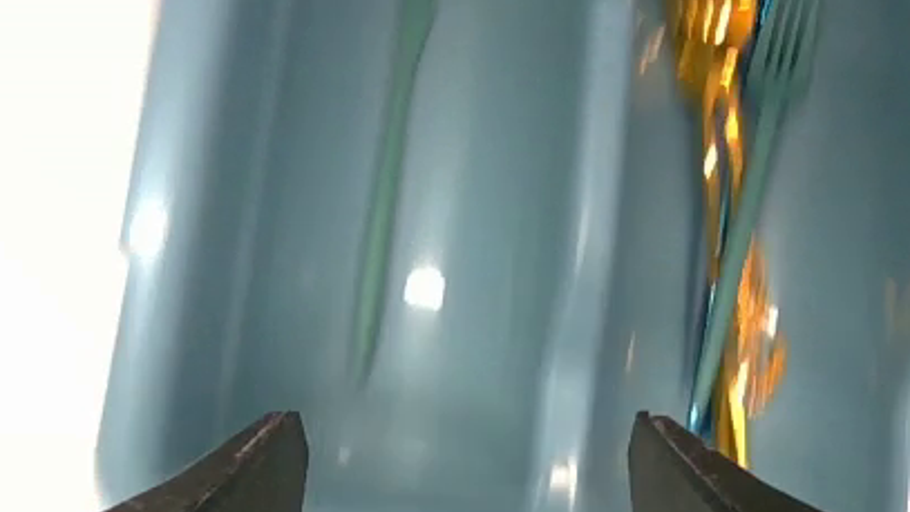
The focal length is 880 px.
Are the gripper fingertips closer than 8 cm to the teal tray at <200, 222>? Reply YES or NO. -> NO
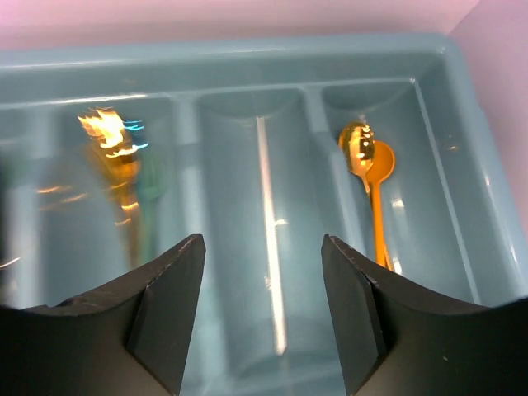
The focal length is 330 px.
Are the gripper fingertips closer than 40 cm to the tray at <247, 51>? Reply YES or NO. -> YES
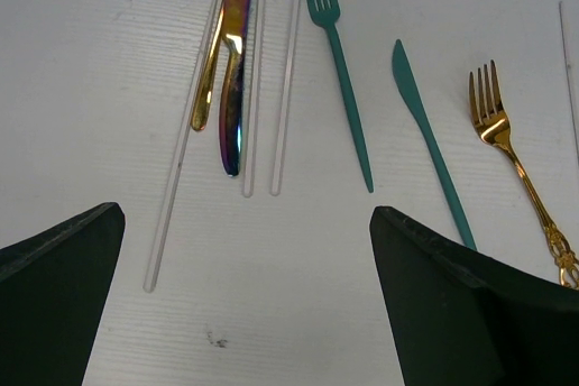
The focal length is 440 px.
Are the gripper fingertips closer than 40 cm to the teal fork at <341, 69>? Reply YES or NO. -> YES
